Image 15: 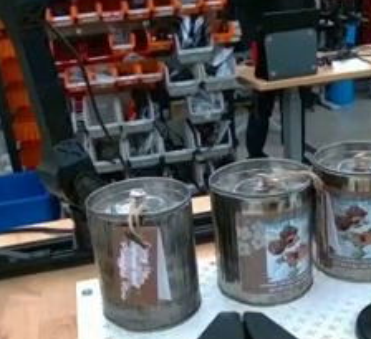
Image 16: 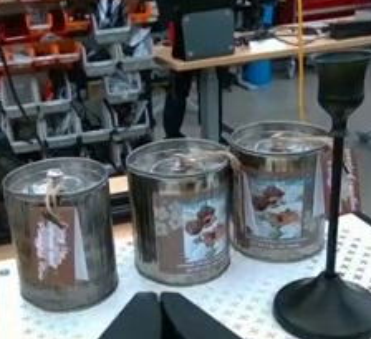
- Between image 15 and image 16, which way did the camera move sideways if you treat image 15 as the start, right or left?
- Right
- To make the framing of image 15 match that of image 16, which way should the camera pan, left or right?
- Right
